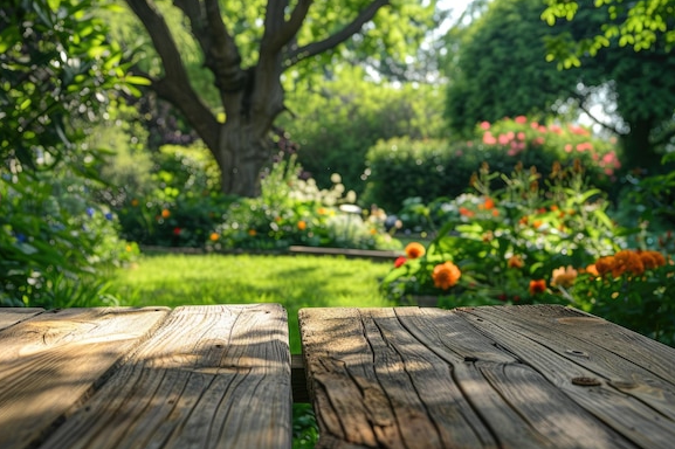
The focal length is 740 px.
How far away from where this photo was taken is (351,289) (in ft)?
20.0

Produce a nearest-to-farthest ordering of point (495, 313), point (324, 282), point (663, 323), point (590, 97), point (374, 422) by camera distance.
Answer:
1. point (374, 422)
2. point (495, 313)
3. point (663, 323)
4. point (324, 282)
5. point (590, 97)

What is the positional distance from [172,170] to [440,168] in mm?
5638

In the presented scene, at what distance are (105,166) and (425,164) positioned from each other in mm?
6824

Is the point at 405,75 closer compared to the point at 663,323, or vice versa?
the point at 663,323

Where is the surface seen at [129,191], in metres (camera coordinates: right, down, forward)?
(-3.24, -0.52, 11.56)

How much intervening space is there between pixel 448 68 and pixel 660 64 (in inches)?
780

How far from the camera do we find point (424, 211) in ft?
19.7

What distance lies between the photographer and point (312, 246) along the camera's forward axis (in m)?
9.82

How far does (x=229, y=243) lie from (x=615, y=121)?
1616cm

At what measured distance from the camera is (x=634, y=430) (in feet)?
3.32

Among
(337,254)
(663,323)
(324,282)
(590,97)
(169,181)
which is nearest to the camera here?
(663,323)

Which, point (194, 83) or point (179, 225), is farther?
point (194, 83)

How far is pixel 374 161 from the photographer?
16.4 metres

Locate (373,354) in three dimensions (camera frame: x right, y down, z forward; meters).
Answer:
(0.07, 0.25, 1.44)

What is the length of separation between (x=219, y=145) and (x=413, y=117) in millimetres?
14040

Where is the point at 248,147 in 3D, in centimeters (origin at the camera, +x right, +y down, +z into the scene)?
(-140, -121, 1173)

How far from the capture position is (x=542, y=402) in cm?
114

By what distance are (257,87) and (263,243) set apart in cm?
293

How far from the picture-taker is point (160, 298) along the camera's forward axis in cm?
544

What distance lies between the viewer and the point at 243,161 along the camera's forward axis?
11814 mm

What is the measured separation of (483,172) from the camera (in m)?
5.97

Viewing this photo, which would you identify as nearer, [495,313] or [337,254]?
[495,313]
